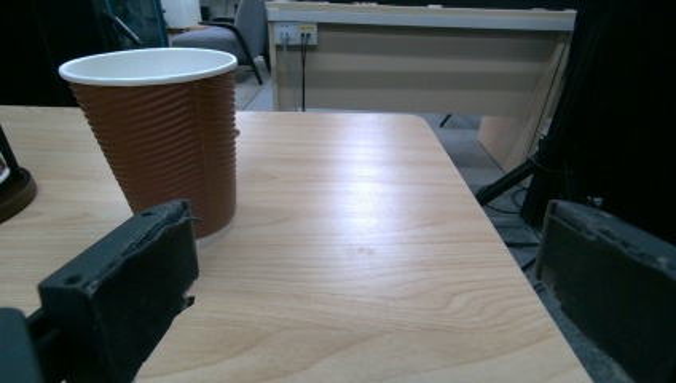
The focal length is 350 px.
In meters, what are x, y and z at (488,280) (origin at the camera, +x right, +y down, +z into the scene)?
(0.090, 0.053, 0.206)

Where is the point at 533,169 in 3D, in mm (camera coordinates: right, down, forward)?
(719, -77, 1264)

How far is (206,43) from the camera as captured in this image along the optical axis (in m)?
3.022

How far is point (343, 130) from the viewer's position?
16.42 inches

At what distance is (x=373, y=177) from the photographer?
31.3 centimetres

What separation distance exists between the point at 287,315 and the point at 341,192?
0.425 feet

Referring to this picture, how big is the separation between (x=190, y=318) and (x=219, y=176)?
0.263ft

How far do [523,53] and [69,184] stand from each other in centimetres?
160.5

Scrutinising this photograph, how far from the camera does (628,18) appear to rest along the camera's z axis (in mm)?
968

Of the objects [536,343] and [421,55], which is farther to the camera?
[421,55]

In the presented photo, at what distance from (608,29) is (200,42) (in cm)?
294.1

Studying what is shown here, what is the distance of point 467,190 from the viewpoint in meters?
0.298

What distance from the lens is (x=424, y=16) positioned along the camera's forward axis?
1.327 metres

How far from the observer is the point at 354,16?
52.49 inches

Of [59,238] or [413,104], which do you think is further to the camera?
[413,104]

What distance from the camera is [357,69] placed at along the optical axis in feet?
4.789

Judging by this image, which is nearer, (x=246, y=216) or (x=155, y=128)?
(x=155, y=128)

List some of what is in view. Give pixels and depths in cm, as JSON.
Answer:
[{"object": "single cup", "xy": [158, 136], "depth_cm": 17.2}, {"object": "wooden counter", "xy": [413, 55], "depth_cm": 142.8}]
